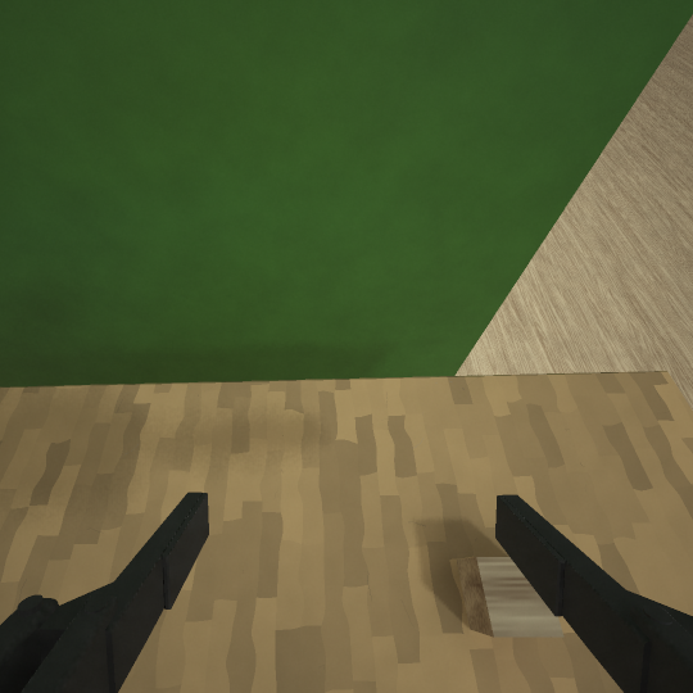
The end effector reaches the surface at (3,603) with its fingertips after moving 18.9cm to the left, 8.7cm down and 5.3cm forward.
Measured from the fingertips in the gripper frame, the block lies 7.6cm to the right, 6.2cm down and 3.4cm forward.
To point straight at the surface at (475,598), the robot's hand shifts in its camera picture down.
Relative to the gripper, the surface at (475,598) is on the right.
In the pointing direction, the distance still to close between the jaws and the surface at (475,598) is 4.5cm.
